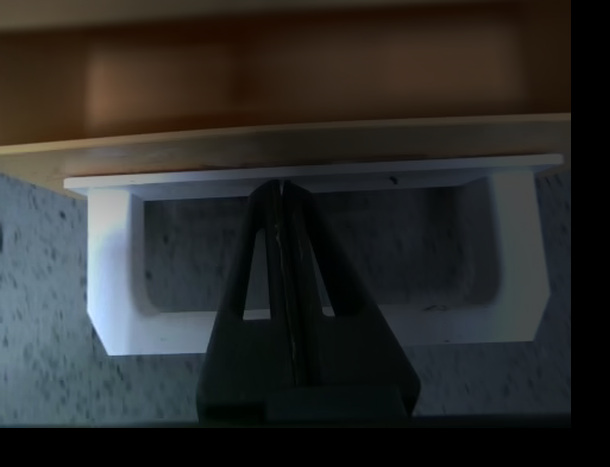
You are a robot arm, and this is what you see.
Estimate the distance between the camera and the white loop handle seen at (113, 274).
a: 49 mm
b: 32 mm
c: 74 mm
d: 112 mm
d: 112 mm
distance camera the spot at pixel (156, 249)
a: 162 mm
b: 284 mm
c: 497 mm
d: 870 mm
a: 162 mm
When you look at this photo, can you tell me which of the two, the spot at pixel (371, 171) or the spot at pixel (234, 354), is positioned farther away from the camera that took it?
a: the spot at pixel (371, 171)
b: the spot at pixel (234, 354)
a: the spot at pixel (371, 171)
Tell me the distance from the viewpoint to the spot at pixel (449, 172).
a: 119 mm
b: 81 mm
a: 119 mm
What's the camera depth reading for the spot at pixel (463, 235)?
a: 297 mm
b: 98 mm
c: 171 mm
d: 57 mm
c: 171 mm
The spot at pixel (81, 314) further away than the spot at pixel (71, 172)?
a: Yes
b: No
a: Yes
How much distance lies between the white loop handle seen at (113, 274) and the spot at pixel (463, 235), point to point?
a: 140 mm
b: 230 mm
a: 140 mm
